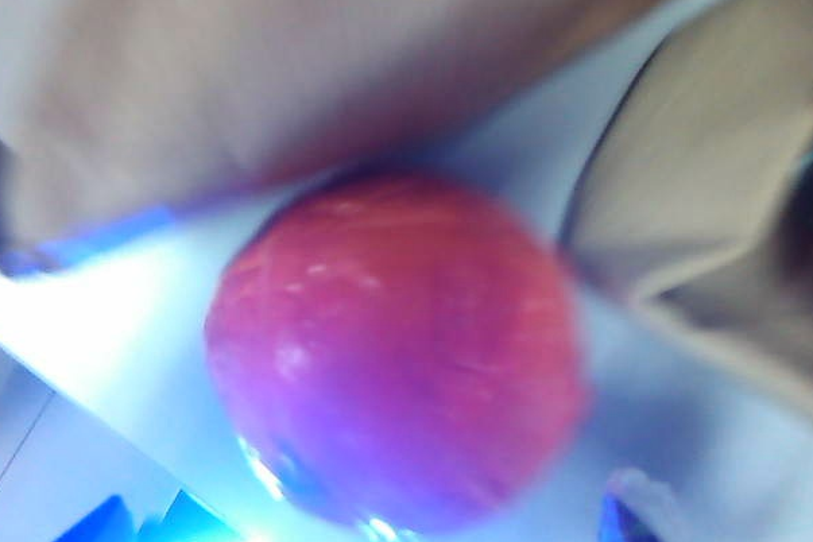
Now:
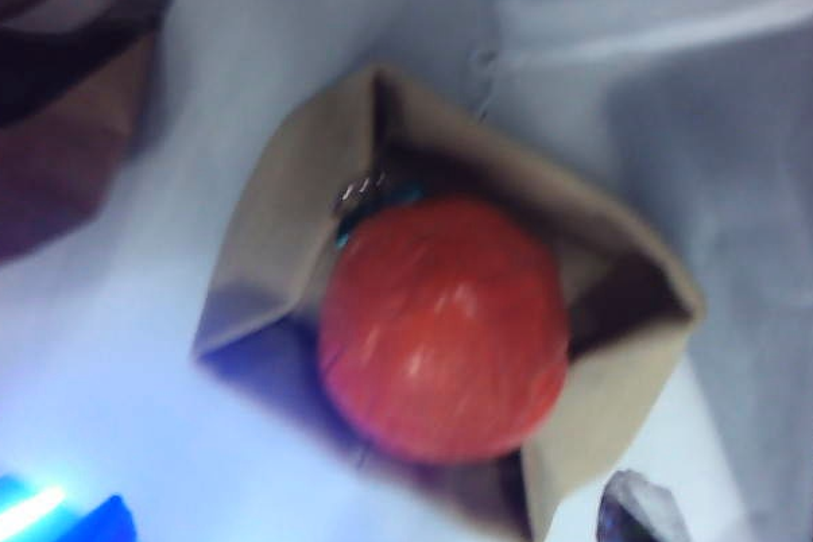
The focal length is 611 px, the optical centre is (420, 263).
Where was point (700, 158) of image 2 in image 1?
out of view
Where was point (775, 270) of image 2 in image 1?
out of view
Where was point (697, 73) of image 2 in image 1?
out of view
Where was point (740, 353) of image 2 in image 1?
out of view
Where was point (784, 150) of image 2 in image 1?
out of view
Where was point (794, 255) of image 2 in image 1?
out of view
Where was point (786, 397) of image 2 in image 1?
out of view
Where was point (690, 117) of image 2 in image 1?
out of view
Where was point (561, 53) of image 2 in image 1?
out of view
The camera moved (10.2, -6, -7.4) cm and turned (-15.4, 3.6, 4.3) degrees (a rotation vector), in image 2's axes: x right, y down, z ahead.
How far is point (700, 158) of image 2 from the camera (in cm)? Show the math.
Match in image 1: out of view, so can't triangulate
Depth: about 20.5 cm
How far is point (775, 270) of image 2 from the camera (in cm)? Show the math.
Match in image 1: out of view, so can't triangulate
Depth: about 20.7 cm
